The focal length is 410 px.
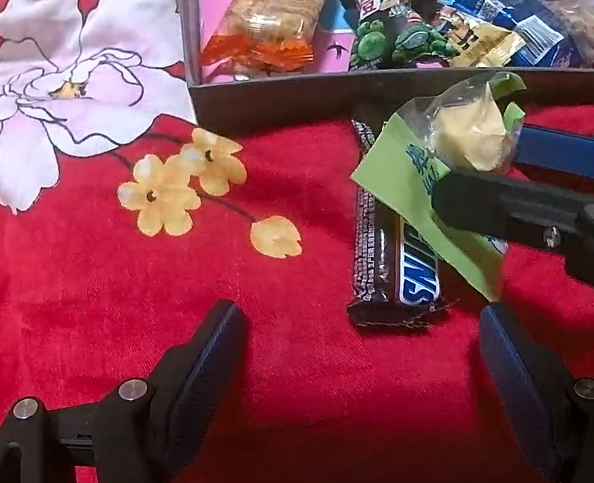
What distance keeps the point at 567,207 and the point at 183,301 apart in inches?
4.53

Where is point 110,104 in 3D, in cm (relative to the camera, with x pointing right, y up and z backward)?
(-7.4, 5.0, -14.0)

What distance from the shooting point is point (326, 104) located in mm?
142

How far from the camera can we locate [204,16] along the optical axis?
177 mm

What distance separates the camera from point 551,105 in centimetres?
16.7

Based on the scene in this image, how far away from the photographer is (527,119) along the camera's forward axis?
0.16 metres

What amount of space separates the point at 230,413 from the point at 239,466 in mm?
17

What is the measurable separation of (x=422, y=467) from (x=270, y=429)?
51 millimetres

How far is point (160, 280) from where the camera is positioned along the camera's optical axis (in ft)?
0.41

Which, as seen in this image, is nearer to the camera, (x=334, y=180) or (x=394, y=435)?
(x=394, y=435)

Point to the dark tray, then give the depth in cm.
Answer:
(269, 105), 13.7 cm

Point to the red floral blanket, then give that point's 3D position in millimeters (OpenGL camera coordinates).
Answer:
(45, 277), at (-87, -14, -120)

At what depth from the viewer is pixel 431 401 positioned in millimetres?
124

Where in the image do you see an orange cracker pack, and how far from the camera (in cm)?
[275, 6], 14.7 cm

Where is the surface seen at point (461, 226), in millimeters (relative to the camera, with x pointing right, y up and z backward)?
(48, 4, -112)

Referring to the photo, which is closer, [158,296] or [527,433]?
[527,433]

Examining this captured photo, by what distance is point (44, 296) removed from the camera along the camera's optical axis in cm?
11.8

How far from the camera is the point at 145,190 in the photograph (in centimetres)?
13.0

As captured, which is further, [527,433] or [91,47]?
[91,47]

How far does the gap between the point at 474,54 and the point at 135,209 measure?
0.16 m
